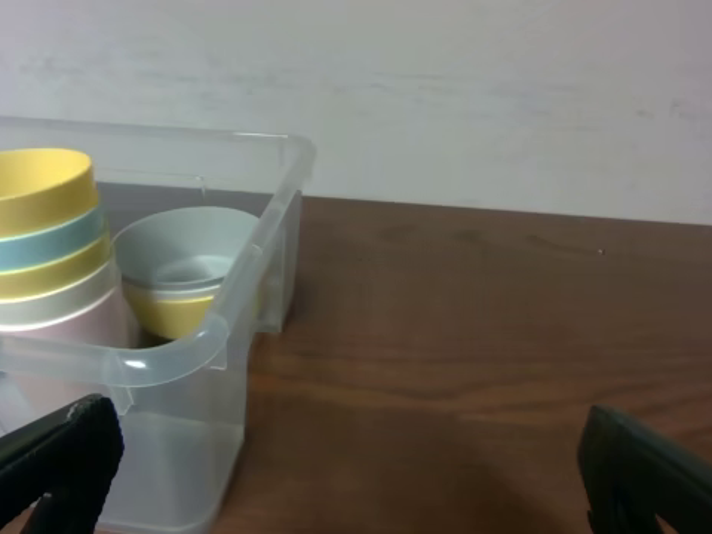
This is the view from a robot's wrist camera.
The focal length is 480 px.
Need depth of the spot at x=206, y=467 from the camera. Tell me briefly.
I'd estimate 23.2 cm.
So how far away from us is the spot at x=457, y=324 in this picture? Tell me briefly.
Approximately 40.7 cm.
Give me the range from the camera to the spot at x=172, y=54. Tell me briefly.
I'd estimate 54.4 cm.
Which object, the spot at x=43, y=505 or the spot at x=209, y=295, has more distance to the camera? Tell me briefly.
That's the spot at x=209, y=295.
what is distance of the spot at x=469, y=353 to the camera
Tell me briefly.
Somewhere near 37.6 cm.
Say how far the spot at x=295, y=441 is from the spot at x=172, y=54. Tell me briefly.
Roughly 46.4 cm in a straight line.
Estimate the distance that separates the spot at x=457, y=324 and the spot at x=206, y=467. Tell me briefly.
It comes to 24.1 cm.
How far into the scene is the spot at x=295, y=441, counting from the camera? Tell me briefly.
It's 29.7 cm away.
